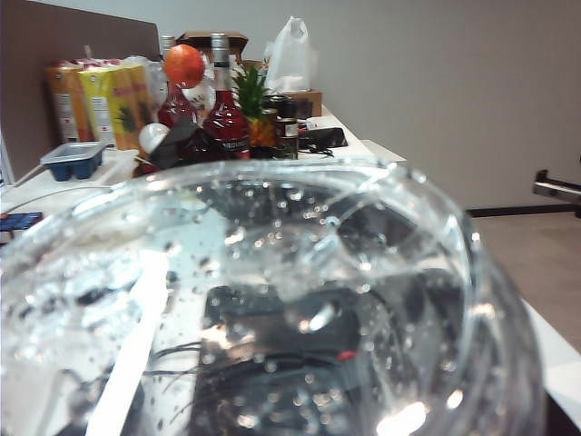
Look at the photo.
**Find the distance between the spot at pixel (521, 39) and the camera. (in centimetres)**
203

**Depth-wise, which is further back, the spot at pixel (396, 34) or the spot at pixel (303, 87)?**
spot at pixel (396, 34)

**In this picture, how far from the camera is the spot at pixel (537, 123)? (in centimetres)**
222

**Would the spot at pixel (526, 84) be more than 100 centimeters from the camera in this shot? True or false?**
true

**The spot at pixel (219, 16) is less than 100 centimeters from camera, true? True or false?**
false

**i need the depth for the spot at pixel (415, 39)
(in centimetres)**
195

